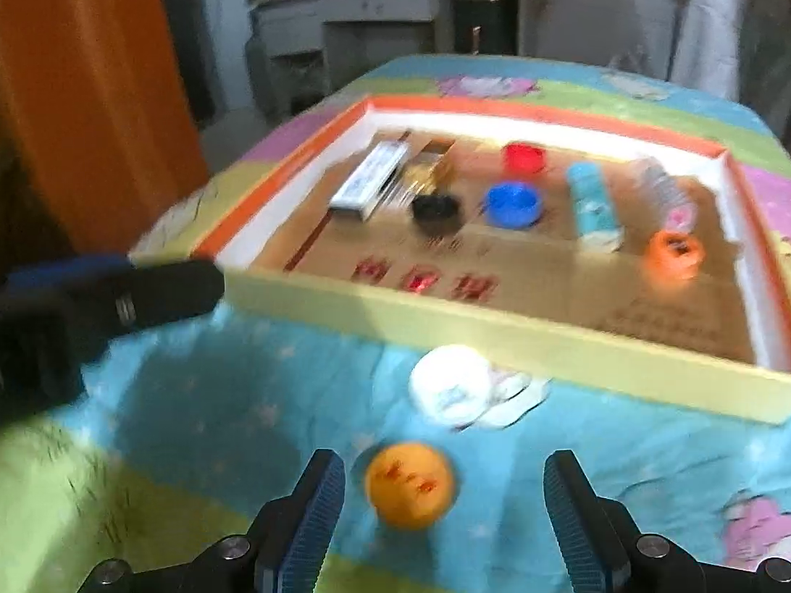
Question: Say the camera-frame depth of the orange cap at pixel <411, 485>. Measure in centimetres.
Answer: Its depth is about 14.4 centimetres.

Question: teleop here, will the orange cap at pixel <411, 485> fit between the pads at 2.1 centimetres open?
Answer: No.

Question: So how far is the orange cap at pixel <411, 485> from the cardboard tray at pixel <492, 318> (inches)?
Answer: 2.6 inches or so.

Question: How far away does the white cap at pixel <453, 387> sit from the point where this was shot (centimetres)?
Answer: That's 17.6 centimetres.

